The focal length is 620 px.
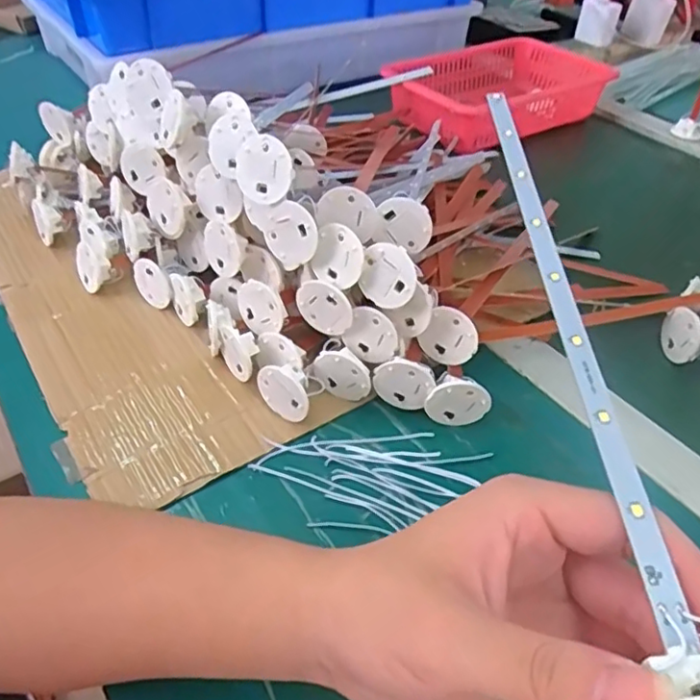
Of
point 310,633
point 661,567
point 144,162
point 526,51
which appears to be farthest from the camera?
point 526,51

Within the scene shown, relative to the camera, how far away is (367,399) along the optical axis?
39.7 centimetres

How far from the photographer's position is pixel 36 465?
363 millimetres

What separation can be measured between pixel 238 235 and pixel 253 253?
0.016 metres

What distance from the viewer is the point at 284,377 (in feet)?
1.193

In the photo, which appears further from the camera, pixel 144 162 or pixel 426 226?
pixel 144 162

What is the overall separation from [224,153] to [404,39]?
0.543 m

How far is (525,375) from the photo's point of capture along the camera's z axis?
1.390 feet

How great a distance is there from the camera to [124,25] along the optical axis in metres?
0.671

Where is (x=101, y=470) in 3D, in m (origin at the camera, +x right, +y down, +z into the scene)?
(-0.143, 0.069, 0.354)

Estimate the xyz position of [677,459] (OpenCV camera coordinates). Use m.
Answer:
(0.199, 0.066, 0.374)

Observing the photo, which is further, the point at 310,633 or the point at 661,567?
the point at 310,633

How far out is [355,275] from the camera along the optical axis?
364 millimetres

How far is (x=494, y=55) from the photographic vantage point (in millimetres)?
799

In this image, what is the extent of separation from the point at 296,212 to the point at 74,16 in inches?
19.09

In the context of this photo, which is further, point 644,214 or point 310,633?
point 644,214

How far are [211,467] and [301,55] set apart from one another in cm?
59.1

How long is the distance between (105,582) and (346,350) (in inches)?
7.62

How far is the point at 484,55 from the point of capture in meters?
0.794

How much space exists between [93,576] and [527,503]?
0.569ft

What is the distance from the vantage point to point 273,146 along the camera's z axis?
348 mm

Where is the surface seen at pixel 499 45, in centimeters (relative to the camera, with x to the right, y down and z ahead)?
(19.2, -39.2, 79.3)

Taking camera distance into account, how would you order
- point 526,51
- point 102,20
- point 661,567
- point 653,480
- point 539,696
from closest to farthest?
point 539,696 → point 661,567 → point 653,480 → point 102,20 → point 526,51
